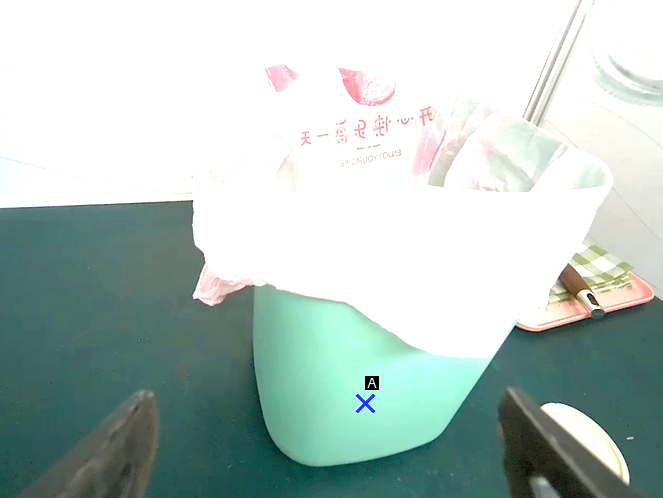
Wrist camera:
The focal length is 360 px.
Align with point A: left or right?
right

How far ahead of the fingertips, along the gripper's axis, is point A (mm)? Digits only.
101

